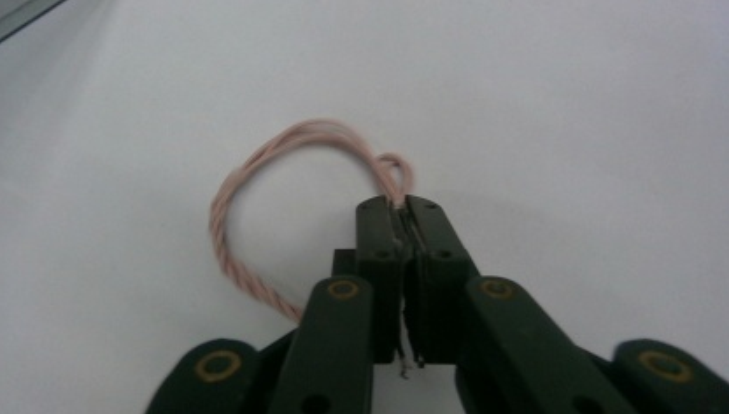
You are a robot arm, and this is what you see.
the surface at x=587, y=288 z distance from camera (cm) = 10.7
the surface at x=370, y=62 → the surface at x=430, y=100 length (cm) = 2.3
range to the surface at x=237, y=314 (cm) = 11.2
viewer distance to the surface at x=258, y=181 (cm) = 11.8
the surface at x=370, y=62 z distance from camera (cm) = 12.3
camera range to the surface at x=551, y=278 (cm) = 10.8
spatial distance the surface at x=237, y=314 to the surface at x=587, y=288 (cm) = 10.1
